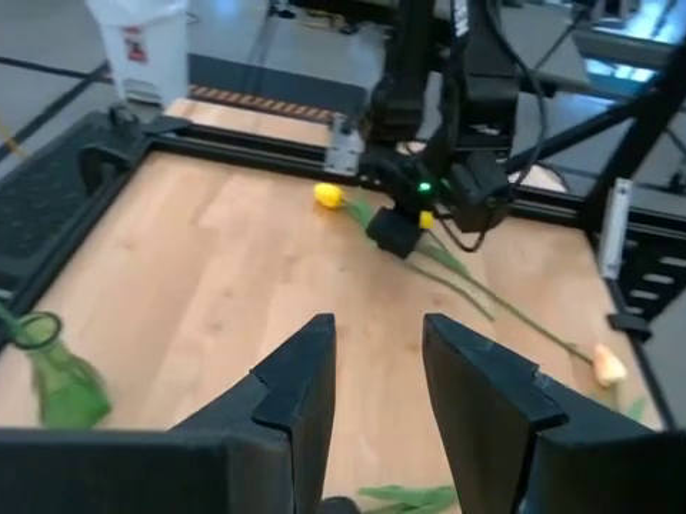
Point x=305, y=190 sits 74.1 cm from the camera.
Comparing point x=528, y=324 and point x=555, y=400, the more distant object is point x=528, y=324.
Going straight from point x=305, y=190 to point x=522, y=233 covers 35.6 cm.
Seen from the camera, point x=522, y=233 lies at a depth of 74.9 cm.
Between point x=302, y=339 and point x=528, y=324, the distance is 58.1 cm.
